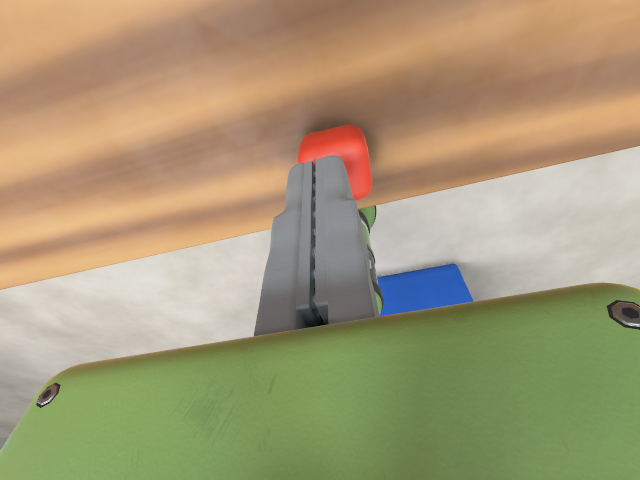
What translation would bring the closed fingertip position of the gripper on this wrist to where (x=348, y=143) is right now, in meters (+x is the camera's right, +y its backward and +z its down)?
(0.012, 0.007, -0.006)

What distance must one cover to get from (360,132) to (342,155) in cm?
1.8

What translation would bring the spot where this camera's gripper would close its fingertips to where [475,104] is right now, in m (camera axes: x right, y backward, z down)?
(0.076, -0.005, -0.029)

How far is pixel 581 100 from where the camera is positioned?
0.476 feet

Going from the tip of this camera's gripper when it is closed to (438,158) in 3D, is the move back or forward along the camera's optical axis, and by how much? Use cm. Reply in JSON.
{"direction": "forward", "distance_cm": 2.4}

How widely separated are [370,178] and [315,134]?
1.36 inches

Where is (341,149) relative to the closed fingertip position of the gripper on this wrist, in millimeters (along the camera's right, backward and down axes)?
(9, 7, -3)

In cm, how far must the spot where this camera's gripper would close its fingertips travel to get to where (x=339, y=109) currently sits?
2.9

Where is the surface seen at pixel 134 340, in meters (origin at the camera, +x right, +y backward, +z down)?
(-1.103, -1.778, 0.598)

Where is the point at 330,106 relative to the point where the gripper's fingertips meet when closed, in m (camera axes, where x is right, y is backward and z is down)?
(0.005, -0.005, -0.028)

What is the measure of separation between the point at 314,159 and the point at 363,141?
24mm

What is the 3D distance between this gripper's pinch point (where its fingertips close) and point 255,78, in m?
0.05

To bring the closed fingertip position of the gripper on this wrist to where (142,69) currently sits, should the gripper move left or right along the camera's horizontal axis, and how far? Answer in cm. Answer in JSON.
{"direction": "left", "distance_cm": 8.0}

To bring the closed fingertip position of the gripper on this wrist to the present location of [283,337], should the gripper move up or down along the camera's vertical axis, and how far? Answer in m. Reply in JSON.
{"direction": "down", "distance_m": 0.054}

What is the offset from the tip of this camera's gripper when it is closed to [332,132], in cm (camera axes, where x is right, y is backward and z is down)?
(0.6, -0.2, -1.4)

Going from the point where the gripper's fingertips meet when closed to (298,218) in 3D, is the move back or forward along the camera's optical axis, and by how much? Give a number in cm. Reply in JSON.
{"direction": "back", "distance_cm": 4.8}

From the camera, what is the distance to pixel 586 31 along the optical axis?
12.6cm

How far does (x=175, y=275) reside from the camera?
1.37 meters

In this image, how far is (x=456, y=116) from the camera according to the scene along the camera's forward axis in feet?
0.49

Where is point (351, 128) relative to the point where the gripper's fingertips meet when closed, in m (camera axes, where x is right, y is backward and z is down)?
(0.015, -0.002, -0.016)
